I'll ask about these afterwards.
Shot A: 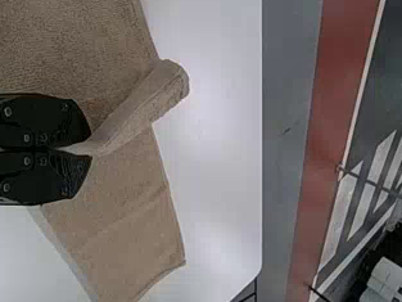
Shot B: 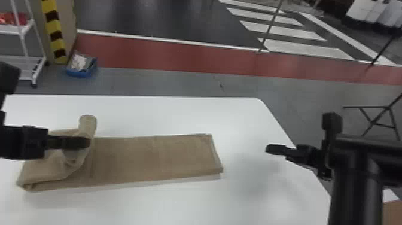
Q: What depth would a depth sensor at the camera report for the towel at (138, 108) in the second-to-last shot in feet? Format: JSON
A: {"value_ft": 1.0}
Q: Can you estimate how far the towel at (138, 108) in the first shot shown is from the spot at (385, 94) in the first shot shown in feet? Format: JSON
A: {"value_ft": 12.2}
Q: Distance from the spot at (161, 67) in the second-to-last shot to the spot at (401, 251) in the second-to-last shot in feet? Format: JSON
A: {"value_ft": 25.5}
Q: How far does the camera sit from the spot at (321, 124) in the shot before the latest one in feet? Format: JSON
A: {"value_ft": 8.4}
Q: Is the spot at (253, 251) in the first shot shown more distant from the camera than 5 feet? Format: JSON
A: {"value": false}
